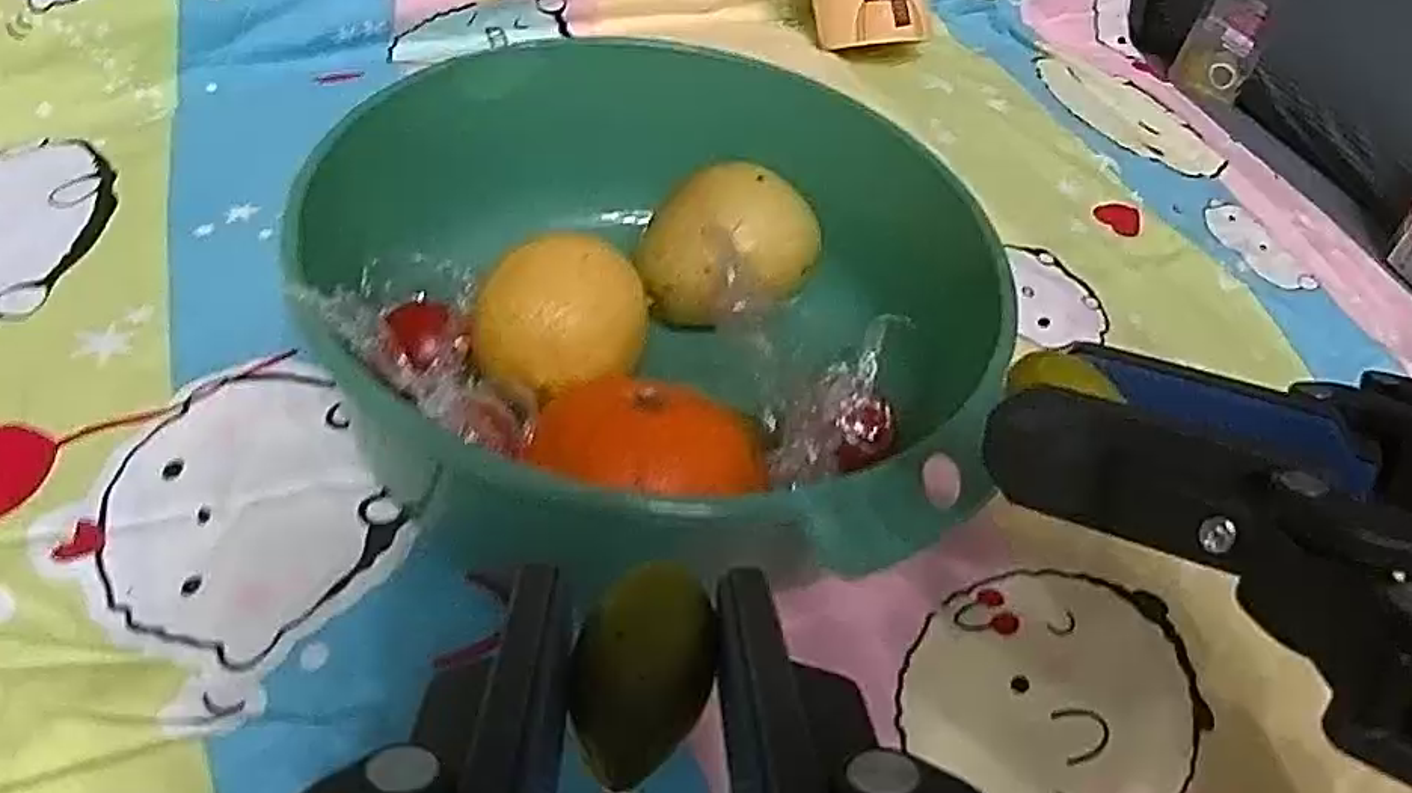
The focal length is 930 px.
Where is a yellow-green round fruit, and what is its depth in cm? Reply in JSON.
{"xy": [727, 240], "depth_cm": 30.3}
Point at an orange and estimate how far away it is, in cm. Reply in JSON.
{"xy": [641, 436], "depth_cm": 22.3}
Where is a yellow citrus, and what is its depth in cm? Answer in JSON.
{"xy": [560, 309], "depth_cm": 26.5}
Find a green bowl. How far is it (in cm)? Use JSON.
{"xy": [380, 220], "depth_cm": 28.3}
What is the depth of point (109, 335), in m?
0.289
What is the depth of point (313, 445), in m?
0.271
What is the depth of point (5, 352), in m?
0.274
